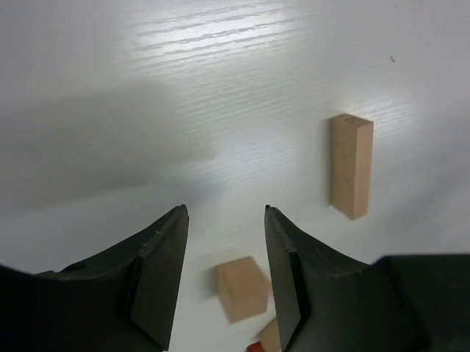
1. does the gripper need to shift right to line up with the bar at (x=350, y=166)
yes
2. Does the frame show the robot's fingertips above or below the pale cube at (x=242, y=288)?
above
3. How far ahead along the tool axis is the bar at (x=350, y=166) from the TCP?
4.8 centimetres
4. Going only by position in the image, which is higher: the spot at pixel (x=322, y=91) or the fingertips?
the spot at pixel (x=322, y=91)
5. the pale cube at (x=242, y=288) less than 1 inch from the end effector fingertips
no
